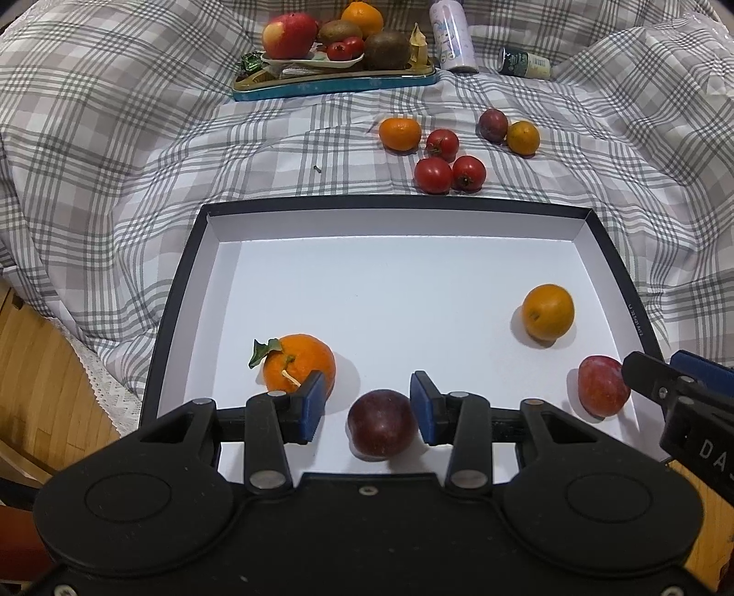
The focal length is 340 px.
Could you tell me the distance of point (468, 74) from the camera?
1.493 feet

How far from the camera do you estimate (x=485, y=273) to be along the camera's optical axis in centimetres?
25.5

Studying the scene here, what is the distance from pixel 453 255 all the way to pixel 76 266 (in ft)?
1.308

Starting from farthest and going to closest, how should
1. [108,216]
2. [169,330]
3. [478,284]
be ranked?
[108,216] > [478,284] > [169,330]

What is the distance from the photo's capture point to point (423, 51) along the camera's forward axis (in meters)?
0.395

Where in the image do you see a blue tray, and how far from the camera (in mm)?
[334, 82], 398 mm

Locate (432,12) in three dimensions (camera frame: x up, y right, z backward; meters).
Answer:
(0.494, 0.108, -0.426)

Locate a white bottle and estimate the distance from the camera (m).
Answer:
(452, 34), 0.423 m

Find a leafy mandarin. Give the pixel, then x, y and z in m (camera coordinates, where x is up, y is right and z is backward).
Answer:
(301, 364), at (-0.033, -0.035, -0.172)

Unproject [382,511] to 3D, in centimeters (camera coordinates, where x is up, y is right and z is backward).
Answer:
(-3.8, 0.2, -5.3)

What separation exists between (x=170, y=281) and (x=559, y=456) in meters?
0.282

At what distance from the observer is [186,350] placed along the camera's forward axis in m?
0.203

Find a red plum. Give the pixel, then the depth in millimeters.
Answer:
[603,385], 173 millimeters

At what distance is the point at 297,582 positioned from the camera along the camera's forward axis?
3.6cm

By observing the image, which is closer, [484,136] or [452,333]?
[452,333]

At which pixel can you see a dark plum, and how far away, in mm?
(380, 423), 143 mm

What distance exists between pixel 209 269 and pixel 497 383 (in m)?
0.226

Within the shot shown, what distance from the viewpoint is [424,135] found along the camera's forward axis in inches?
13.72

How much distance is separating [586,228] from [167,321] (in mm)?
333

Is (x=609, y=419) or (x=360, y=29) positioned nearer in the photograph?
(x=609, y=419)

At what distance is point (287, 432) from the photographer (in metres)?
0.097

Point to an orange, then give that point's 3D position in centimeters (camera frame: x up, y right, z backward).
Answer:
[523, 137], at (17.4, 16.5, -31.1)

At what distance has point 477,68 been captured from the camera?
44.4cm
